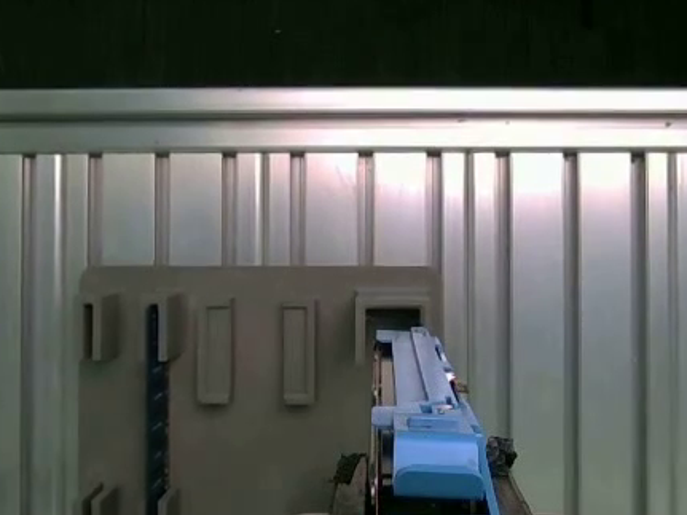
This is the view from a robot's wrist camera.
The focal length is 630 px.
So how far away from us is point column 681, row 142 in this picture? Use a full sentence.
Point column 681, row 142 has a depth from the camera of 349 mm.
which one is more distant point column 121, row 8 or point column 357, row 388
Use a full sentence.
For point column 121, row 8 versus point column 357, row 388, the deeper object is point column 121, row 8.
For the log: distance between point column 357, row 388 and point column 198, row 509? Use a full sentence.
Point column 357, row 388 and point column 198, row 509 sit about 114 mm from each other.
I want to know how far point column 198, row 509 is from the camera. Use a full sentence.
From the viewpoint of this photo, point column 198, row 509 is 371 mm away.
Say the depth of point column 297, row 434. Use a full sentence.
The camera sees point column 297, row 434 at a depth of 363 mm.
